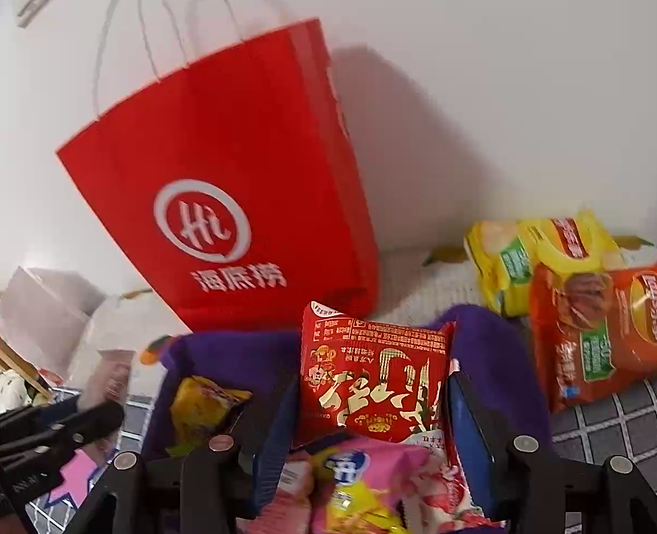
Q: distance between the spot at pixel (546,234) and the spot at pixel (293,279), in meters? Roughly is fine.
That's roughly 0.24 m.
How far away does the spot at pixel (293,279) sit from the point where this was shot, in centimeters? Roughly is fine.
I'd say 29 cm.
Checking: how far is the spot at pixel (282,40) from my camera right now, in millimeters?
I'd estimate 158 mm.
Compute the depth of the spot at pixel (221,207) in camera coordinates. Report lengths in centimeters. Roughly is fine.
It's 24 cm away.
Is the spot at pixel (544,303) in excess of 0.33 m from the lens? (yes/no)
no
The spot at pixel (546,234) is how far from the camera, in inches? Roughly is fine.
Roughly 11 in from the viewpoint.
